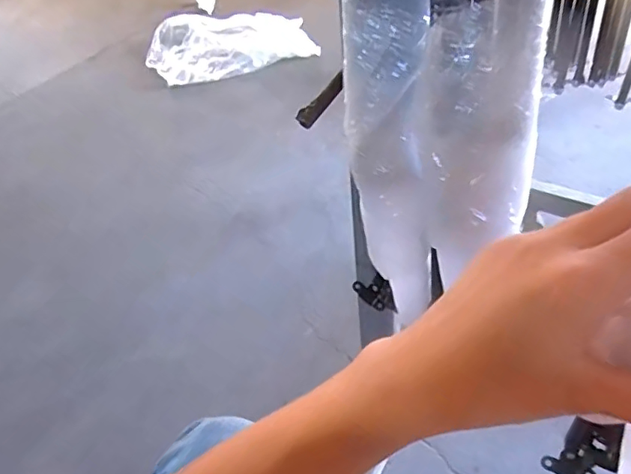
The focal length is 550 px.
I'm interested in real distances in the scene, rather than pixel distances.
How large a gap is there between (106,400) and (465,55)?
102.8 cm

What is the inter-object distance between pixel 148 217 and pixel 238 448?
1.120m

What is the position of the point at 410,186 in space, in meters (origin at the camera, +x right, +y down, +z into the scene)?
(0.059, -0.032, 0.344)

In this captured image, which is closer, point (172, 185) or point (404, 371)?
point (404, 371)

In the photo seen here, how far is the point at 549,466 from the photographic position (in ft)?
1.206

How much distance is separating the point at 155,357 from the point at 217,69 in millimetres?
1034

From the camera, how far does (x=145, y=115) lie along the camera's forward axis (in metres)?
1.608

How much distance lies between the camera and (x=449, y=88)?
0.933 ft

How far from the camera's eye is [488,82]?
0.908 feet

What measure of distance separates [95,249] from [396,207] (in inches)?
41.66

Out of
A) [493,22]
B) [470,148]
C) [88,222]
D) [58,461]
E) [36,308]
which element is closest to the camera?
[493,22]

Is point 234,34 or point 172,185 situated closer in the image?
point 172,185

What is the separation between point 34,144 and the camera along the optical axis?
1477mm

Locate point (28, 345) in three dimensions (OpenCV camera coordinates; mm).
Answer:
(-597, 226, 1159)

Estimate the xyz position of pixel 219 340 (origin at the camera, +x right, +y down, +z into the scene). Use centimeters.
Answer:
(-19.8, 21.6, 114.5)

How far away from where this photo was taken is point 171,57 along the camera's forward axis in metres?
1.816

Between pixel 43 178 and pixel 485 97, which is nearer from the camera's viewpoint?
pixel 485 97

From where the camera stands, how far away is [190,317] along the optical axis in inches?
44.87

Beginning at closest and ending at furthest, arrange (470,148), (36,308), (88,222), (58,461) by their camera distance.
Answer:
(470,148) → (58,461) → (36,308) → (88,222)

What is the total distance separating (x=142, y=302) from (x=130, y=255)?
0.145 m

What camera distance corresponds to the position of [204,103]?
1613 millimetres

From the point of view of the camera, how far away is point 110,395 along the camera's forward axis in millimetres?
1085

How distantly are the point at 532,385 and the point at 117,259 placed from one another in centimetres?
117.1
